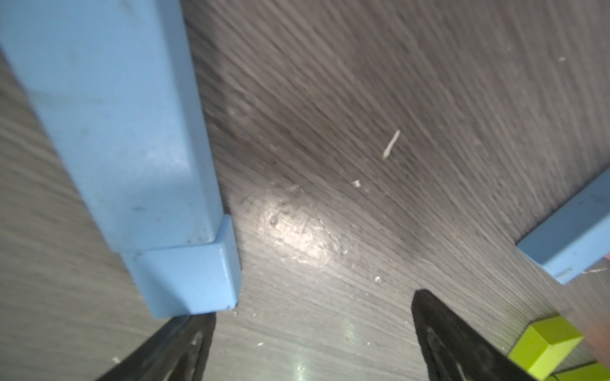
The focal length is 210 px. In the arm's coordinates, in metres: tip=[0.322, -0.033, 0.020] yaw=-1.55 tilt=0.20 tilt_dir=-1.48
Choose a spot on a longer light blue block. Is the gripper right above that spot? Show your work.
Longer light blue block: at (98, 58)
Going straight down, the gripper lands at: (306, 287)
Offset right in the picture ≈ -0.044 m
Offset up in the picture ≈ 0.090 m
Picture right, in the arm's axes = (cos(yaw), sin(yaw)) = (cos(-1.55), sin(-1.55)) = (0.021, -1.000)
Picture up, in the arm's axes = (-sin(yaw), cos(yaw)) = (1.000, 0.021)
Move = offset right × picture right + offset up × picture up = -0.044 × (0.021, -1.000) + 0.090 × (1.000, 0.021) = (0.089, 0.046) m
New position = tip + move = (0.322, -0.033) + (0.089, 0.046) = (0.411, 0.013) m
Length of the move = √(0.089² + 0.046²) = 0.100 m
Lined up (within 0.02 m)? 0.100 ≥ 0.02, so no
